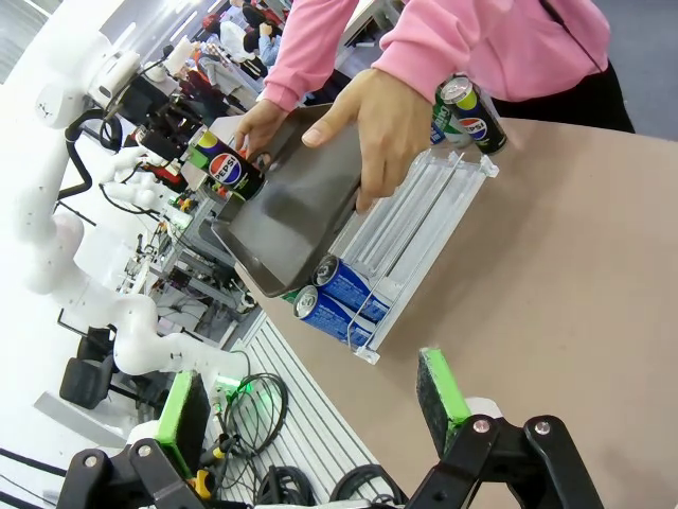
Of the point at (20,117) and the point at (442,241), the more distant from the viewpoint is the point at (20,117).
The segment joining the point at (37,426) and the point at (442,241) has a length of 3.25 m.
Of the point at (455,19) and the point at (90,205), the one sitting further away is the point at (90,205).
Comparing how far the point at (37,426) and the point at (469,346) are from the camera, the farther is the point at (37,426).
